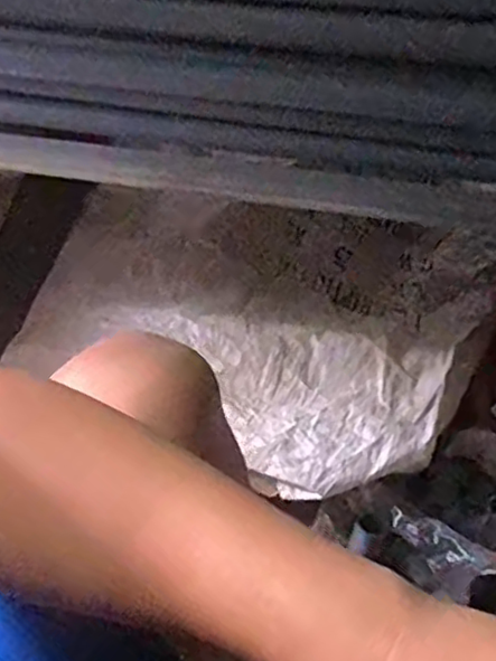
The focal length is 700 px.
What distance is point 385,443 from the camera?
67.5 centimetres

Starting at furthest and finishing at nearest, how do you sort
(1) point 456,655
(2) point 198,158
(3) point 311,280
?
(3) point 311,280, (2) point 198,158, (1) point 456,655

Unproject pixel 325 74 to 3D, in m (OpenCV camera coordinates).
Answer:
(0.061, -0.206, 0.565)

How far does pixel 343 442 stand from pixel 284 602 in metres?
0.401

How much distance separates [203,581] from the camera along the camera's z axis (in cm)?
28.7

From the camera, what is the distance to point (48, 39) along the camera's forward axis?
57.7 centimetres

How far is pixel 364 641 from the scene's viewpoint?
0.270 meters

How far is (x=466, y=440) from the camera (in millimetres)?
774

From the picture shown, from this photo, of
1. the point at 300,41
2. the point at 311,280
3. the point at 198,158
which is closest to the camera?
the point at 300,41

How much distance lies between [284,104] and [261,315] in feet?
0.867

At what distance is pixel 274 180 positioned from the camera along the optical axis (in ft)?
2.000

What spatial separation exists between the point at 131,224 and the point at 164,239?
0.188 feet

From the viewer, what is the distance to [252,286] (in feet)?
2.652

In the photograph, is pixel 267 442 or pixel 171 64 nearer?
pixel 171 64

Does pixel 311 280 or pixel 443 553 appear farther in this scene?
pixel 311 280

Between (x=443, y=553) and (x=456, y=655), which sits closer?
(x=456, y=655)

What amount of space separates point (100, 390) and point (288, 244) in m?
0.505

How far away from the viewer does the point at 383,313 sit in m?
0.829

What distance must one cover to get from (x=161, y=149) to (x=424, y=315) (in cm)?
38.6

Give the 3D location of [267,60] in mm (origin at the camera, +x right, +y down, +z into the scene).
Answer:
(15, -219, 569)

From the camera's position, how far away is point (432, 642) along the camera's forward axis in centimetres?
26.6

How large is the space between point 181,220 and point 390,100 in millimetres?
373

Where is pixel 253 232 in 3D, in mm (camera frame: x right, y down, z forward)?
(6, -121, 858)
